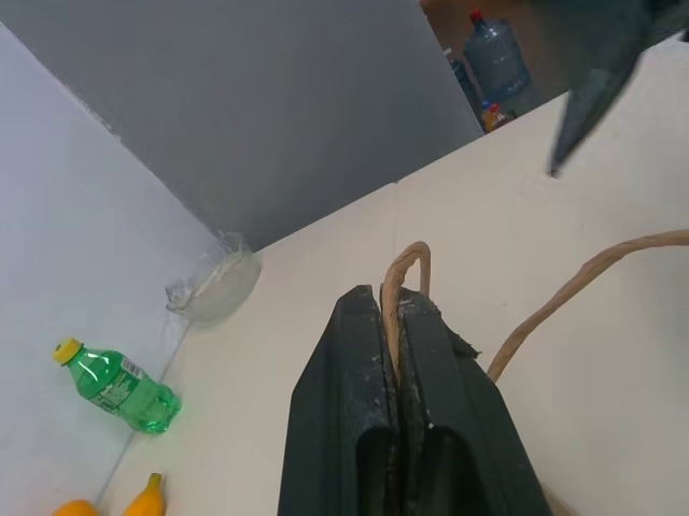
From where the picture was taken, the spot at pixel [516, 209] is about 17 inches away.
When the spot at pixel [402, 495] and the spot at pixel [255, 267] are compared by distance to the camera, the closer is the spot at pixel [402, 495].
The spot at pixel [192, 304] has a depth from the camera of 25 inches.
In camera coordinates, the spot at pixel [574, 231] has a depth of 14 inches.
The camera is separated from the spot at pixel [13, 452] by 18 inches.
